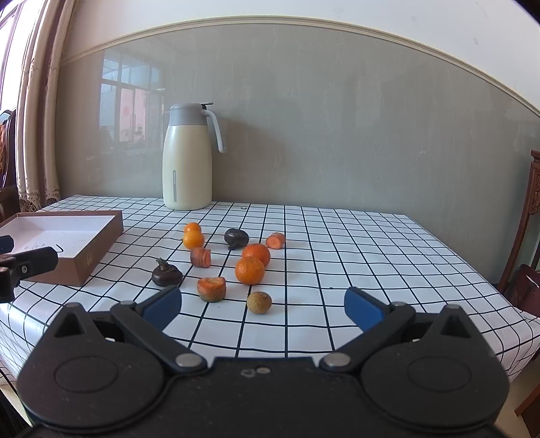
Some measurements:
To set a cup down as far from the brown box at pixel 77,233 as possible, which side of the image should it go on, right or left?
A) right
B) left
A
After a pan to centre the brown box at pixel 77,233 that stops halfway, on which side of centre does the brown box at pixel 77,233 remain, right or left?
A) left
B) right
A
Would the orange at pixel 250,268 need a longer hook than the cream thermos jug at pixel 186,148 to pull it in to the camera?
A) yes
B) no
B
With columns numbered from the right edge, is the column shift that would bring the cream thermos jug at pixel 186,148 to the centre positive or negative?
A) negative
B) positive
A
